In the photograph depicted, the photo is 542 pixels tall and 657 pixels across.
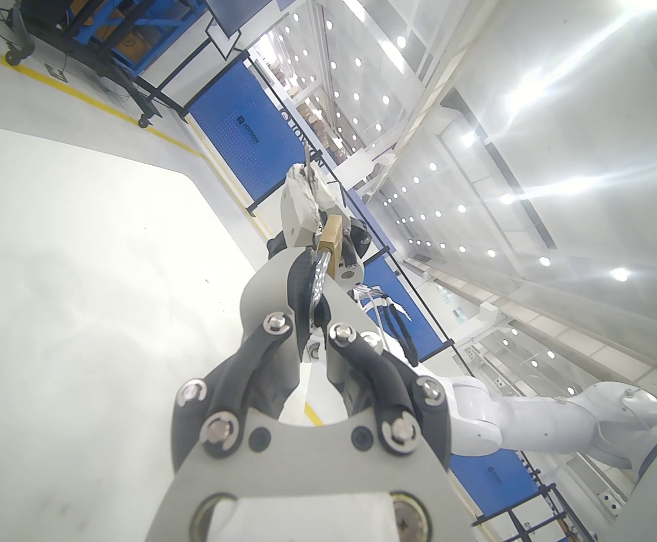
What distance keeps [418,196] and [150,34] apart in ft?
22.118

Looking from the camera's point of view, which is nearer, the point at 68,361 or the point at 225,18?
the point at 68,361

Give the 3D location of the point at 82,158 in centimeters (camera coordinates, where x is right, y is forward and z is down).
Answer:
(-35.1, 33.9, -16.6)

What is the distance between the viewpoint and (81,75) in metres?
1.569

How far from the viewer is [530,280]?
17.349 ft

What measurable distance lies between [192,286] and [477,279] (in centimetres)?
794.6

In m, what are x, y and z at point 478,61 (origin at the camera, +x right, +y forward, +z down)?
(2.414, 3.471, -3.179)

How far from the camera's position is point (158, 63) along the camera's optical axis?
228.1 cm

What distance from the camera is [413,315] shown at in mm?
3204

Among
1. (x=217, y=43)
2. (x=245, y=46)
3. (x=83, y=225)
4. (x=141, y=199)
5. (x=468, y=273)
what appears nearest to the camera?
(x=83, y=225)

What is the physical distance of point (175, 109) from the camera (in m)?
2.953

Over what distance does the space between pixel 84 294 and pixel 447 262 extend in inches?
333.53

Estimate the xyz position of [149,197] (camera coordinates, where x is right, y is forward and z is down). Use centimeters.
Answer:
(-30.9, 43.6, -13.2)

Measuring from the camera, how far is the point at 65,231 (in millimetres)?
261

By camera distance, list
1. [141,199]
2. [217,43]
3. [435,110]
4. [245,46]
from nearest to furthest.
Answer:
[141,199], [217,43], [245,46], [435,110]

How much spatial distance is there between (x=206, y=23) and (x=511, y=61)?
3.847 metres

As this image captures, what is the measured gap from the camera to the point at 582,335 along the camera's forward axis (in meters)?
4.545

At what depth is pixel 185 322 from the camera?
35.0 centimetres

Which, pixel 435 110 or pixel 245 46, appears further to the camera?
pixel 435 110

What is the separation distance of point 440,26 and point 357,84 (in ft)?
9.145

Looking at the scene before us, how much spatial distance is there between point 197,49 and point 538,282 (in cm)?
697.6

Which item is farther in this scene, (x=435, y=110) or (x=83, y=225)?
(x=435, y=110)

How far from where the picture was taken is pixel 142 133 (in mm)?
1953
